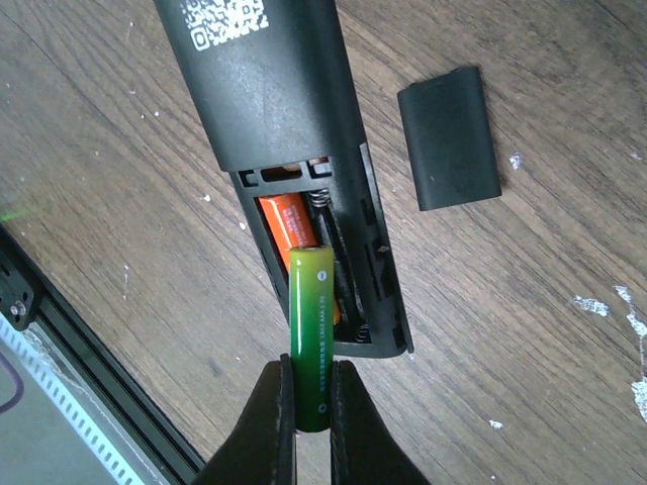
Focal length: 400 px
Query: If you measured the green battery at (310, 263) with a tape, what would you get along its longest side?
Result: Roughly 41 millimeters
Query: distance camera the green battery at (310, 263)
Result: Roughly 86 millimeters
